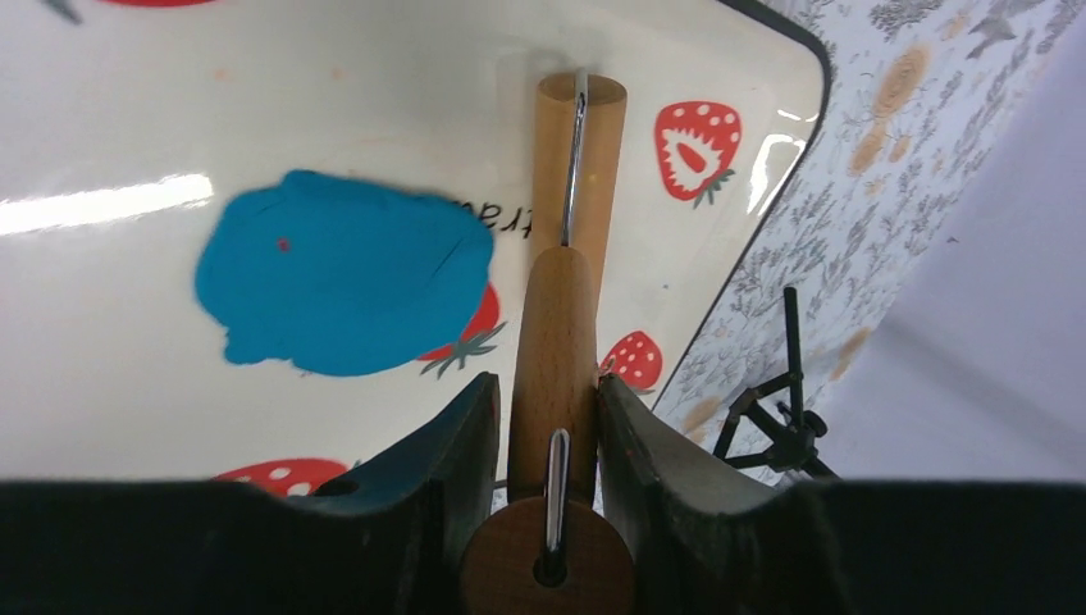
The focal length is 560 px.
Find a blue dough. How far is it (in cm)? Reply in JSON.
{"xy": [341, 269], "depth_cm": 19.6}
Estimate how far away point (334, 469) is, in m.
0.261
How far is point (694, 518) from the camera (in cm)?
4.1
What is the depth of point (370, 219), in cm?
19.0
